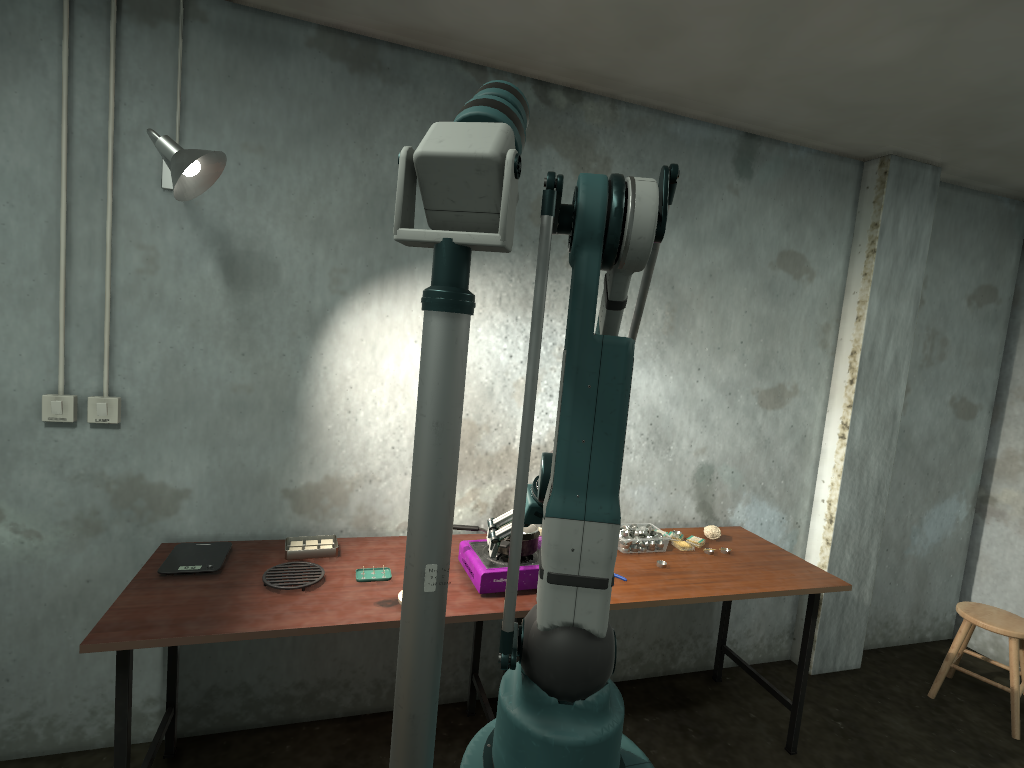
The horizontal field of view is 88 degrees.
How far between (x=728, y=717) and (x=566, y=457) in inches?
90.04

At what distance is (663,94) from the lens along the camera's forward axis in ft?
6.81

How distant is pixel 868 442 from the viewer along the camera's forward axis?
2.61 metres

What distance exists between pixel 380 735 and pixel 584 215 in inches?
85.02

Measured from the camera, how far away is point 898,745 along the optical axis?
2.24m

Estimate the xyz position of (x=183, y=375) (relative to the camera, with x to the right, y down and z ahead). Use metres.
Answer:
(-1.114, -0.029, 1.803)

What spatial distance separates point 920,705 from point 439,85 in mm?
3468

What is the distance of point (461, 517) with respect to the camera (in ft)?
7.10

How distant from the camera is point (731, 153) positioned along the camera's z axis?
92.20 inches

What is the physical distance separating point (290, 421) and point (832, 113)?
2.40m

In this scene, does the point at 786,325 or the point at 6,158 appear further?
the point at 786,325

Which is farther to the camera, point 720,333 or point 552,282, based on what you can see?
point 720,333

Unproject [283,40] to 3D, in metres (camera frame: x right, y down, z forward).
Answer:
(-0.763, -1.147, 1.776)

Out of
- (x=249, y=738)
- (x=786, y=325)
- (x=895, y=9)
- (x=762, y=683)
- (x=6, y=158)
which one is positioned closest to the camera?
(x=895, y=9)

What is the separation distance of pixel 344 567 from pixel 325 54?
1.74 metres

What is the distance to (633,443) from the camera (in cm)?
236.5

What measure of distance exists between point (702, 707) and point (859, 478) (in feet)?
4.35

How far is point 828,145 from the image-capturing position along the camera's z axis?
2415 millimetres

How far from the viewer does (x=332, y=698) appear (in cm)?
209.0

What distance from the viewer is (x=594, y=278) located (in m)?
0.68

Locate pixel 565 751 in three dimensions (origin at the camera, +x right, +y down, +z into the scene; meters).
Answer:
(0.068, 0.467, 0.676)

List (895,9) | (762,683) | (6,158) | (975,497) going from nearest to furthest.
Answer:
(895,9), (6,158), (762,683), (975,497)

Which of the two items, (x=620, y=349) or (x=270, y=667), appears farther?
(x=270, y=667)
